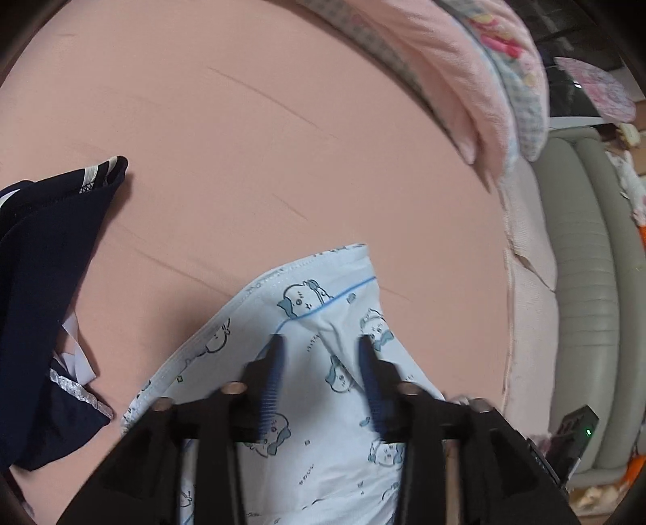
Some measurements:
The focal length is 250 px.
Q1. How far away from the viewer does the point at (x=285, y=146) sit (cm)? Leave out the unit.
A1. 21.8

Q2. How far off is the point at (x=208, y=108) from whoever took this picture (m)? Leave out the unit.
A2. 0.181

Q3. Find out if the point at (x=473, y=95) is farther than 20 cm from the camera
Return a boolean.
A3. true

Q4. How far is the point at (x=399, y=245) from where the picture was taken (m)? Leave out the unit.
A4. 0.276

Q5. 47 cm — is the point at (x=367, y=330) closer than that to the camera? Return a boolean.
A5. true

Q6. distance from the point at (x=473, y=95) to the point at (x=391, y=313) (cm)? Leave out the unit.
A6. 43.9

